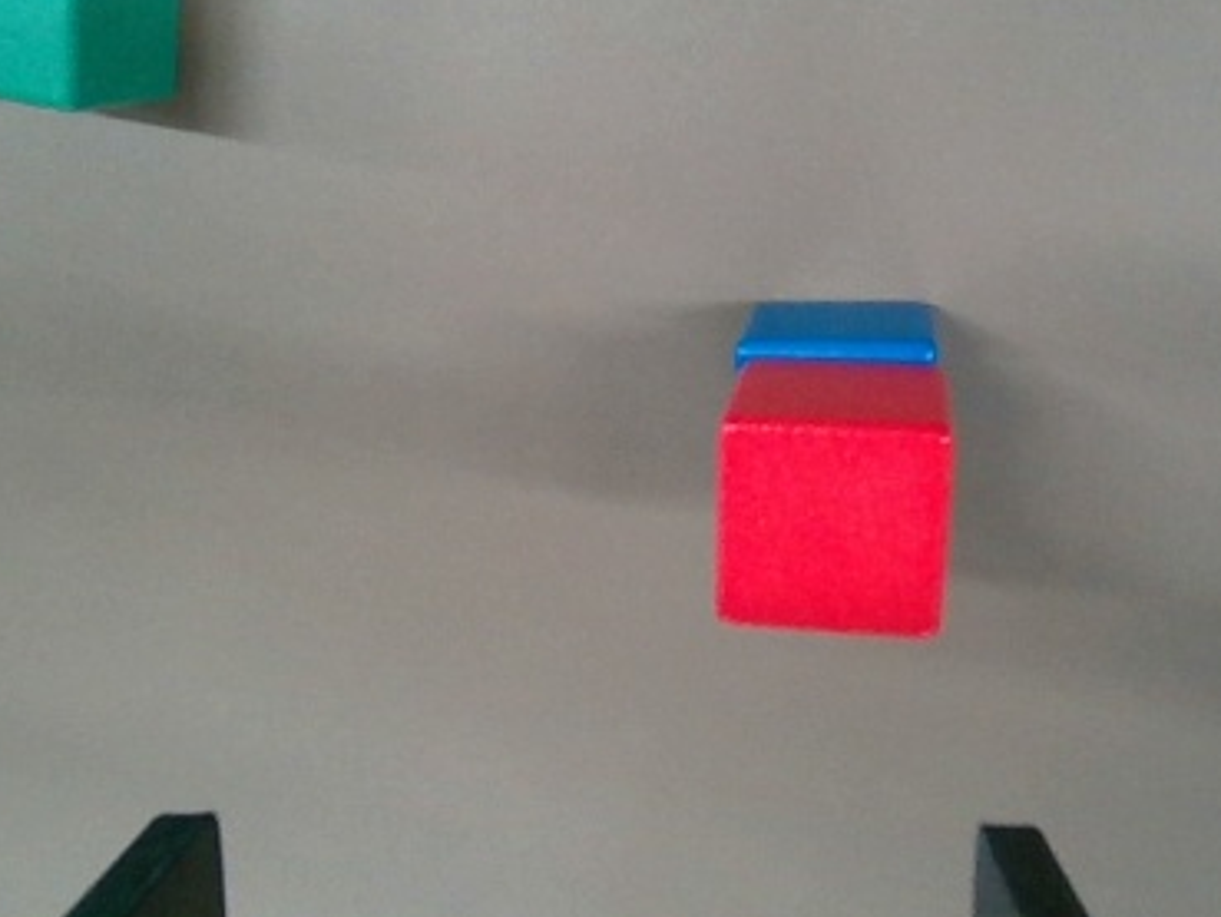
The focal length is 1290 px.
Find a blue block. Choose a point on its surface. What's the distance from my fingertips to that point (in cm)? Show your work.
Where the fingertips would meet: pixel (612, 855), depth: about 16.4 cm
Blue block: pixel (835, 336), depth: about 32.3 cm
Forward = object depth - fingertip depth = 32.3 - 16.4 = 15.9 cm
Right of the fingertips: about 4.6 cm
Down from the fingertips: about -7.3 cm
Total distance = sqrt(forward^2 + right^2 + down^2) = sqrt(15.9^2 + 4.6^2 + (-7.3)^2) = 18.1 cm
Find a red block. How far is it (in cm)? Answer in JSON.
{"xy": [835, 528], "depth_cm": 27.6}
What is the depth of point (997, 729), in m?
0.387
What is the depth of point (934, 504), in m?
0.271
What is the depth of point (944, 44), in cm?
33.5
